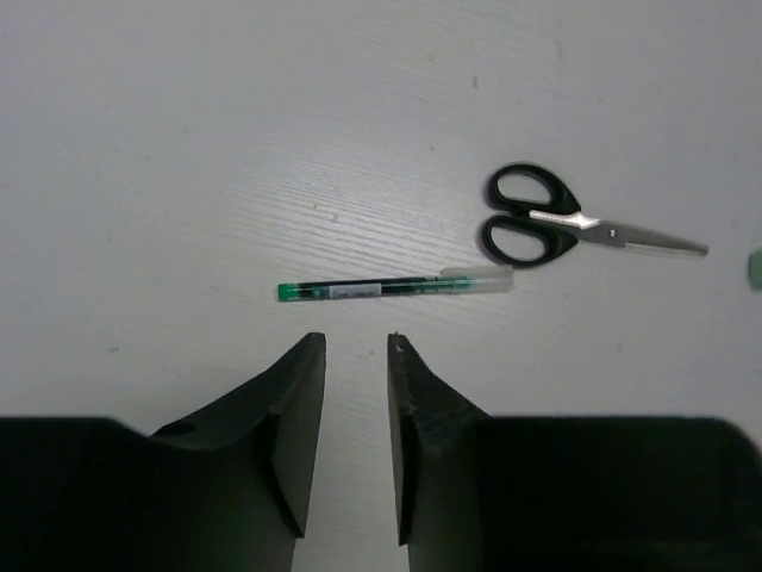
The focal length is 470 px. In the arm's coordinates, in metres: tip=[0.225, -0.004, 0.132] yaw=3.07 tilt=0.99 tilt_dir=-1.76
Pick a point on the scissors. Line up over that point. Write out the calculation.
Scissors: pixel (535, 227)
Where the gripper would land: (326, 340)
Error right in the picture ≈ 0.126 m
Error up in the picture ≈ 0.070 m
Picture right, in the arm's axes = (cos(yaw), sin(yaw)) = (cos(3.07), sin(3.07)) = (-0.997, 0.072)
Picture up, in the arm's axes = (-sin(yaw), cos(yaw)) = (-0.072, -0.997)
Move = error right × picture right + error up × picture up = 0.126 × (-0.997, 0.072) + 0.070 × (-0.072, -0.997) = (-0.131, -0.061) m
New position = tip + move = (0.225, -0.004) + (-0.131, -0.061) = (0.094, -0.065) m
Length of the move = √((-0.131)² + (-0.061)²) = 0.145 m
Lined up before the move (within 0.02 m)? 0.145 ≥ 0.02, so no
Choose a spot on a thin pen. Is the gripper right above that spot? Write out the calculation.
Thin pen: pixel (393, 287)
Where the gripper would land: (326, 340)
Error right in the picture ≈ 0.038 m
Error up in the picture ≈ 0.031 m
Picture right, in the arm's axes = (cos(yaw), sin(yaw)) = (cos(3.07), sin(3.07)) = (-0.997, 0.072)
Picture up, in the arm's axes = (-sin(yaw), cos(yaw)) = (-0.072, -0.997)
Move = error right × picture right + error up × picture up = 0.038 × (-0.997, 0.072) + 0.031 × (-0.072, -0.997) = (-0.040, -0.028) m
New position = tip + move = (0.225, -0.004) + (-0.040, -0.028) = (0.185, -0.032) m
Length of the move = √((-0.040)² + (-0.028)²) = 0.049 m
Lined up (within 0.02 m)? 0.049 ≥ 0.02, so no
